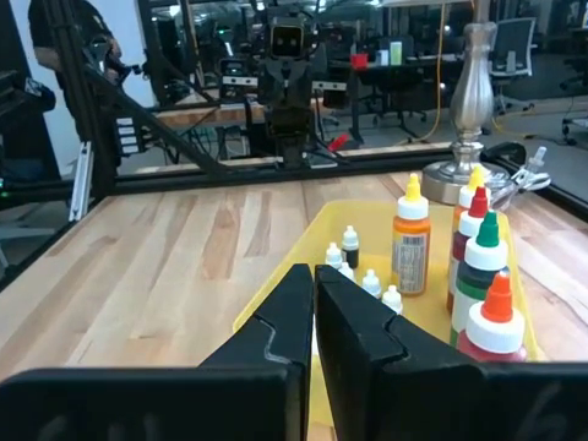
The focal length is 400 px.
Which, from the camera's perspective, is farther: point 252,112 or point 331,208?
point 252,112

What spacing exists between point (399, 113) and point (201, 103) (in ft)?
10.696

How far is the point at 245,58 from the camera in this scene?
565 millimetres

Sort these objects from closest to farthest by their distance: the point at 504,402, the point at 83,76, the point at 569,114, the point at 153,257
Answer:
the point at 504,402 < the point at 153,257 < the point at 83,76 < the point at 569,114

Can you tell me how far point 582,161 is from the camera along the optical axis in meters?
3.373

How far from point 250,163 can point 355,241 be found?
0.429 meters

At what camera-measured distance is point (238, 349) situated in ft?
0.207

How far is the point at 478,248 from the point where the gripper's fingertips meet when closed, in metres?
0.214

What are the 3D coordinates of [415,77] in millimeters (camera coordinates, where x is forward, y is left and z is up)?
(4372, -1332, 1566)

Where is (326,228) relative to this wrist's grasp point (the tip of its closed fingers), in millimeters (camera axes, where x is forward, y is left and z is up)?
(333, -29, 9)

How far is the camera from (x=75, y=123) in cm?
70.0

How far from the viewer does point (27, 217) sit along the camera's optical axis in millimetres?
2933

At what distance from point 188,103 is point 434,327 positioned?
5.758 feet

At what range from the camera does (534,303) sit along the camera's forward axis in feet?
1.232

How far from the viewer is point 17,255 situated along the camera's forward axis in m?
2.380

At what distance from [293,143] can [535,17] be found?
5010 millimetres

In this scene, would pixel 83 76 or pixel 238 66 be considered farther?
pixel 83 76

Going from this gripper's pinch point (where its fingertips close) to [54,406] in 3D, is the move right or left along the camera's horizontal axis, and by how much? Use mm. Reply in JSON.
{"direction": "left", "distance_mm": 28}

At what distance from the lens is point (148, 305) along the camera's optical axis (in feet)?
1.357

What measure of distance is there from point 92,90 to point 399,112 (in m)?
4.303

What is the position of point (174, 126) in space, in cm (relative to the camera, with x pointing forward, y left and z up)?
(171.6, 52.3, 41.1)

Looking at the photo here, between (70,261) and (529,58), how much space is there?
5306 mm

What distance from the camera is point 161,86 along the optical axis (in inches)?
88.83

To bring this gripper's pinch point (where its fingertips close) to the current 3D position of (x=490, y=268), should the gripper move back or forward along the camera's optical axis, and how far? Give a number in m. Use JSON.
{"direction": "forward", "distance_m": 0.170}

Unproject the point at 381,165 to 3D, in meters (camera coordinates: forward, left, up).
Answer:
(0.764, -0.166, 0.105)

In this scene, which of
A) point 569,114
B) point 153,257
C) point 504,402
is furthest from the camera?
point 569,114
